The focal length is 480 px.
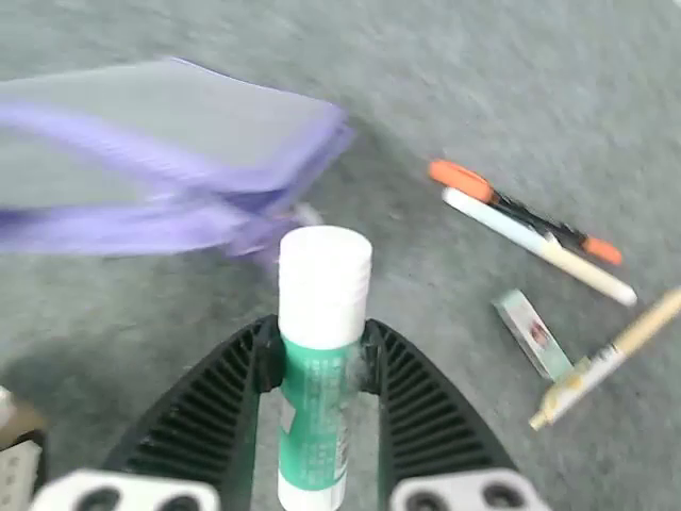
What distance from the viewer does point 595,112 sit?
1.111 feet

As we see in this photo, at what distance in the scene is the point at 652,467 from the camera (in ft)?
1.011

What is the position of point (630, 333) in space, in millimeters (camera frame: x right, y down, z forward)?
(185, 51, 319)

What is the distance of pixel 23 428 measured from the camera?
0.284 m

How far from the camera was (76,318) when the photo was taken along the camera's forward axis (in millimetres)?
297

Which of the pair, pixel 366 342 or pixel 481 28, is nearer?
pixel 366 342

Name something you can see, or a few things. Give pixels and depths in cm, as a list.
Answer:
- white pen (537, 245): 31.6 cm
- small green block (532, 335): 30.2 cm
- tan pencil (612, 357): 31.4 cm
- glue stick (325, 279): 11.3 cm
- orange-capped marker (516, 213): 31.7 cm

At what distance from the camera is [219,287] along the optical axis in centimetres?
30.6

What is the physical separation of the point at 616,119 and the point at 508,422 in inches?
8.73

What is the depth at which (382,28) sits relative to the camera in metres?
0.337

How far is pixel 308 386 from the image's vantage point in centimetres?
12.4

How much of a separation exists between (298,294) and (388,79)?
0.256 m

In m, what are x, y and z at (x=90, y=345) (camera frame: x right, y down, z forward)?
(-0.159, 0.055, 0.296)

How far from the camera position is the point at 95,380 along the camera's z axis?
0.293 metres

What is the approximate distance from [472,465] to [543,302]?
0.259 m

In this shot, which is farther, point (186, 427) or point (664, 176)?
point (664, 176)

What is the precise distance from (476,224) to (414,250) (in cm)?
4.6

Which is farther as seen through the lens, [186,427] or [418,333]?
[418,333]
